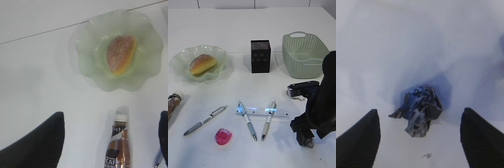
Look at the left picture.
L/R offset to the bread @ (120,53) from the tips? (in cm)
right by 2.5 centimeters

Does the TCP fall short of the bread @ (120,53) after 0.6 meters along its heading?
no

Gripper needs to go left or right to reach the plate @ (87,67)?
left

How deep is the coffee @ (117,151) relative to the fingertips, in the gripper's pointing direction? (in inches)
about 7.7 inches

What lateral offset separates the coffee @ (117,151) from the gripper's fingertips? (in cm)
right by 1.5 centimeters

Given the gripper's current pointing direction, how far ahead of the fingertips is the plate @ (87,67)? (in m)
about 0.319 meters

